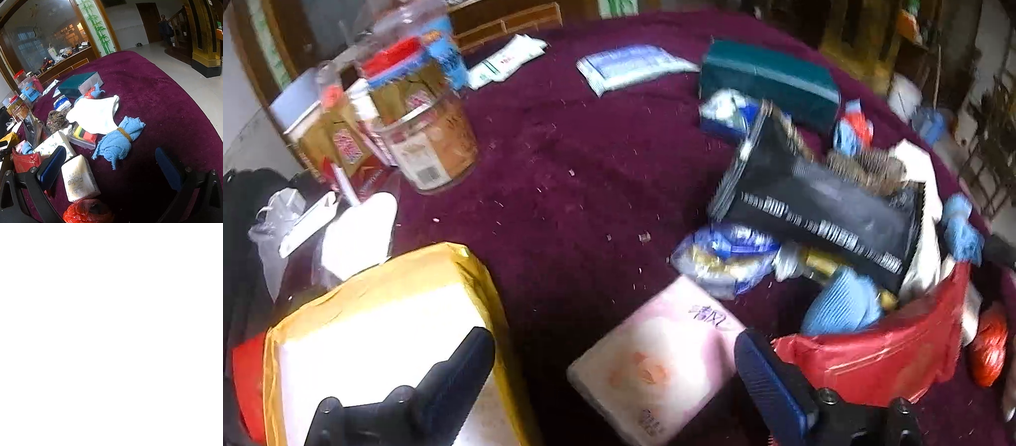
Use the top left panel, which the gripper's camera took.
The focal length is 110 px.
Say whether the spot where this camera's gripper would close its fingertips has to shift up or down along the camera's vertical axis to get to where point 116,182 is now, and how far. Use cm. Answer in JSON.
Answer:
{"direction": "down", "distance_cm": 5.2}

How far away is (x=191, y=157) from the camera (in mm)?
99

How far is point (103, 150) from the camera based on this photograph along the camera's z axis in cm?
13.5

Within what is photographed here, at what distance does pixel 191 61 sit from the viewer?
1.545m

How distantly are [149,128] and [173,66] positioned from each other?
2160 mm

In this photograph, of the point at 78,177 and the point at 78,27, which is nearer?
the point at 78,177

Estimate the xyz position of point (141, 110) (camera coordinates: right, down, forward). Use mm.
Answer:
(57, -2, 195)

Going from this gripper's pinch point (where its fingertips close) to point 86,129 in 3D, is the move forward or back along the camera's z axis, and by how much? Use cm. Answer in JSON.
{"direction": "forward", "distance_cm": 5.0}

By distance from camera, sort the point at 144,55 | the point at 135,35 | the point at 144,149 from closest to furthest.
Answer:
the point at 144,149, the point at 144,55, the point at 135,35

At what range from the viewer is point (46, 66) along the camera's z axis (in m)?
1.091

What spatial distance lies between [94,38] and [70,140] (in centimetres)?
129.1

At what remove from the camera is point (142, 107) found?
200 millimetres

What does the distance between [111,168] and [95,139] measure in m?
0.059

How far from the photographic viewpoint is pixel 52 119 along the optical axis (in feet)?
0.652

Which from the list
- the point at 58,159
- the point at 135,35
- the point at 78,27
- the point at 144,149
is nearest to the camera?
the point at 58,159

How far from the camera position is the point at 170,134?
139mm

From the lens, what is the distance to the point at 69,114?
19.1 cm

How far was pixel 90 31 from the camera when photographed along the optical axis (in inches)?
37.94

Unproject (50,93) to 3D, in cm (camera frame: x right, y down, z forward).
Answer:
(-34.0, -10.3, 50.8)

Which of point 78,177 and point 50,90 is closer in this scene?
point 78,177

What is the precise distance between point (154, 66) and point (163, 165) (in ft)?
1.077

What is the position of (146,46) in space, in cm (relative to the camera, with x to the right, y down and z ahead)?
(136.9, -253.3, 334.7)

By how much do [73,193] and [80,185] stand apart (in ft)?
0.054

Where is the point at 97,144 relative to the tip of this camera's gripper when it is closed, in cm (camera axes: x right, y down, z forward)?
(-2.5, 1.4, 4.2)

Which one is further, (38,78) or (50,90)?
(38,78)

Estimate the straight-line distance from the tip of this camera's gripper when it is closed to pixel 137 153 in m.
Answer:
0.042

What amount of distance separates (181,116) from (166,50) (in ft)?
10.412
